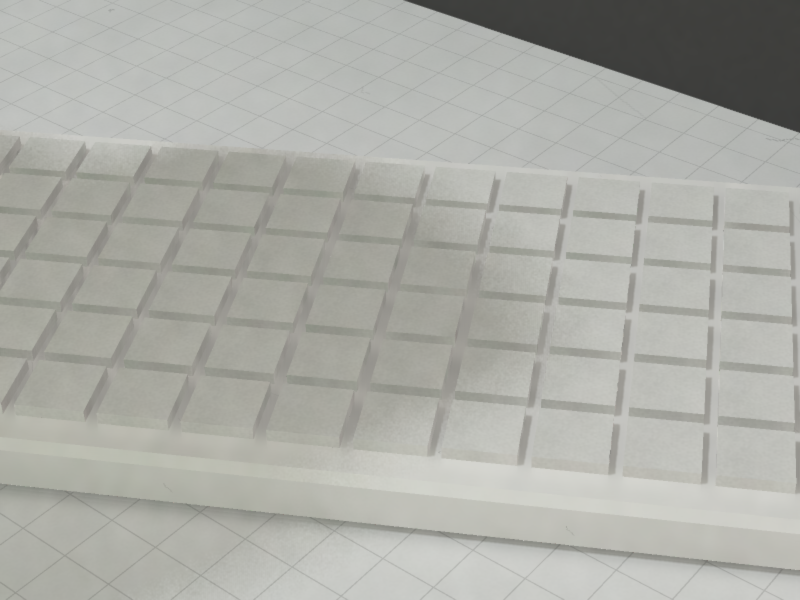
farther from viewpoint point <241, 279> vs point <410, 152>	Point <410, 152>.
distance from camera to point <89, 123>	48.9cm.
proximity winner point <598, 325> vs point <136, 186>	Point <598, 325>.
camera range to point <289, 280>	39.4cm.
